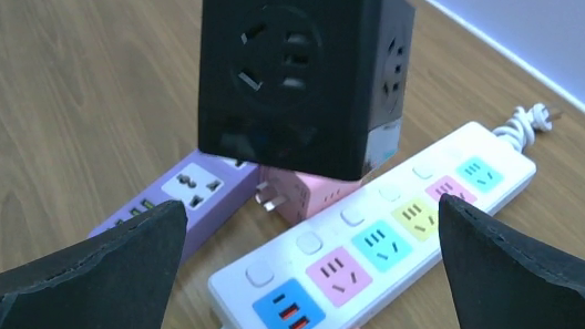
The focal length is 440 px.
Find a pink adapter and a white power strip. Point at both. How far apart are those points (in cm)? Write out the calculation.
Pink adapter: pixel (297, 195), depth: about 32.1 cm
White power strip: pixel (321, 278), depth: about 28.8 cm
Gap across the image: about 5.4 cm
Depth gap = 32.1 - 28.8 = 3.3 cm
Total distance = sqrt(gap across the image^2 + depth gap^2) = sqrt(5.4^2 + 3.3^2) = 6.3 cm
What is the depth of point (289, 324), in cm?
26.2
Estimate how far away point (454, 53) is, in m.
0.593
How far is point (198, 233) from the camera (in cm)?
31.1
